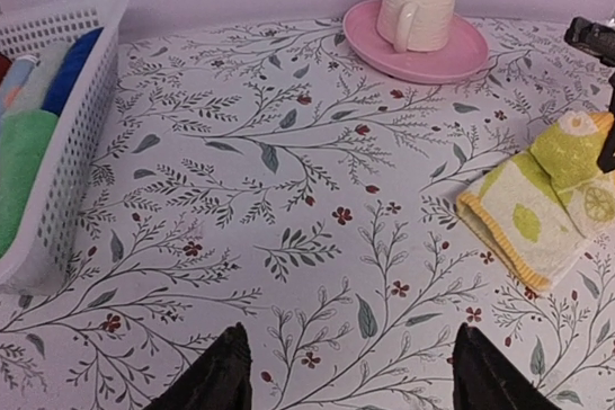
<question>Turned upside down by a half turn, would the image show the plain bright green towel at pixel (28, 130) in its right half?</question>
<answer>yes</answer>
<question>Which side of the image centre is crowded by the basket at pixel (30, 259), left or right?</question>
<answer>left</answer>
